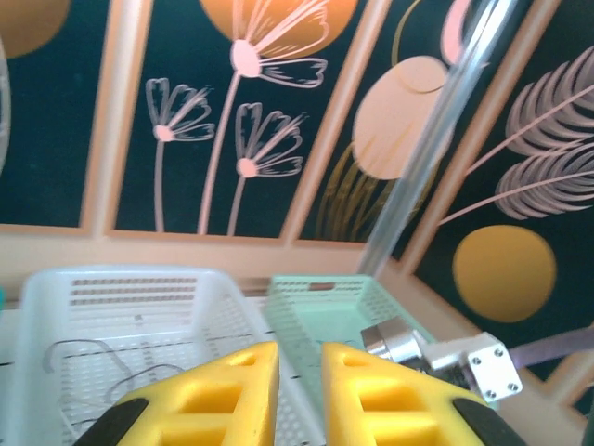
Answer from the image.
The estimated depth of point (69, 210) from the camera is 20.4 in.
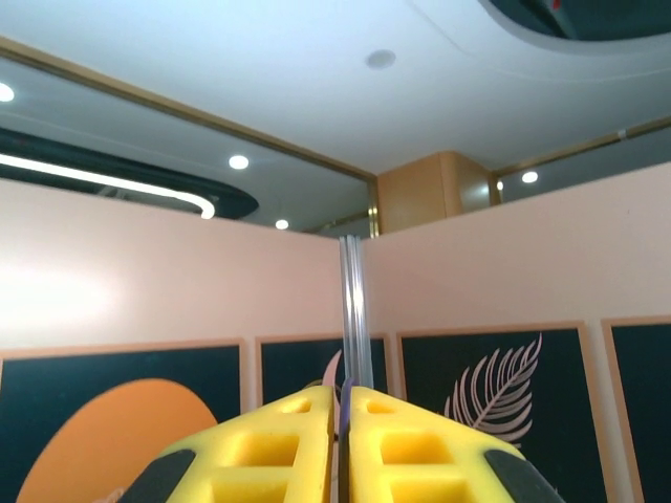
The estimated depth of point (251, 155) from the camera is 114.6 in.
